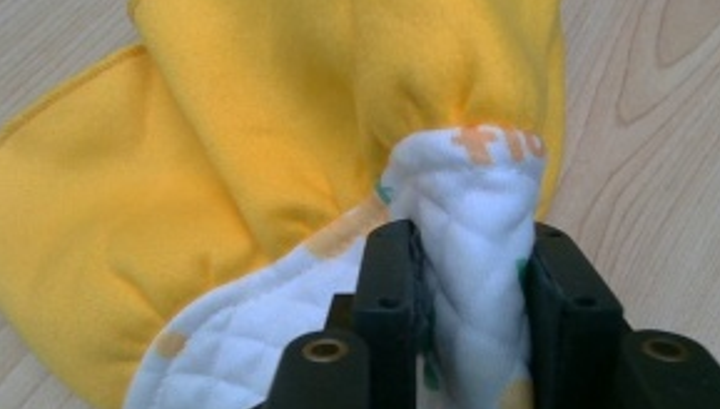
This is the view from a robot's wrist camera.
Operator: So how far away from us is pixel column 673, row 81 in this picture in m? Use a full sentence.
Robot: Looking through the camera, pixel column 673, row 81 is about 0.181 m away.
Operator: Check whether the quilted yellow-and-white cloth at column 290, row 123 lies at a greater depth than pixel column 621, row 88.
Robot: Nope
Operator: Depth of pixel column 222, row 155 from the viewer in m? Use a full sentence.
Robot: The estimated depth of pixel column 222, row 155 from the camera is 0.135 m.
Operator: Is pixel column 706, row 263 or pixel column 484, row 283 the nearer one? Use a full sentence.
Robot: In this photo, of pixel column 706, row 263 and pixel column 484, row 283, the one closer to the camera is pixel column 484, row 283.
